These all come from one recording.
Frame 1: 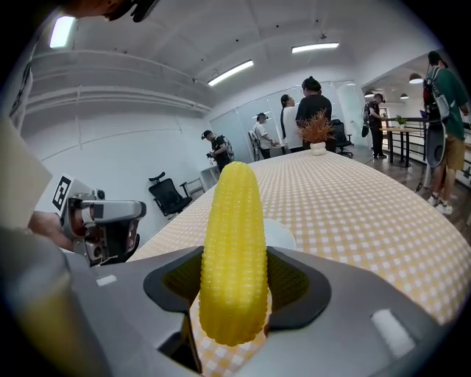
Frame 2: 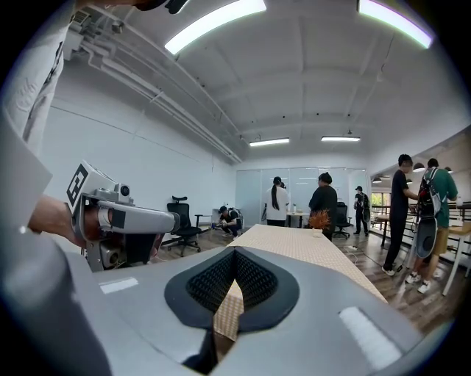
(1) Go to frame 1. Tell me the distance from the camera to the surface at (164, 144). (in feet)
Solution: 7.6
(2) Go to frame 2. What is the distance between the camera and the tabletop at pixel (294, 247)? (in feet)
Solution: 2.4
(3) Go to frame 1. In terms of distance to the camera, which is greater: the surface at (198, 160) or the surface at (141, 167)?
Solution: surface at (198, 160)
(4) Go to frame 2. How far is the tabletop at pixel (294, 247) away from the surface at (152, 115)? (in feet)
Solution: 10.4
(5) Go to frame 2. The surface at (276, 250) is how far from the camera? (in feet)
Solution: 2.2
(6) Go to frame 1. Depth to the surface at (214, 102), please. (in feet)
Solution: 11.1
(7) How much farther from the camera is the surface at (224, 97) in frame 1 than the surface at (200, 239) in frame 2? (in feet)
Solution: 1.6
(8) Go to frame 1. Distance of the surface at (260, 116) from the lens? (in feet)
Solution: 8.1
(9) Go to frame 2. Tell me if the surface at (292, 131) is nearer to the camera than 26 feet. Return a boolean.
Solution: true
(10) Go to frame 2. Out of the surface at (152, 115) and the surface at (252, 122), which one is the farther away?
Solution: surface at (252, 122)
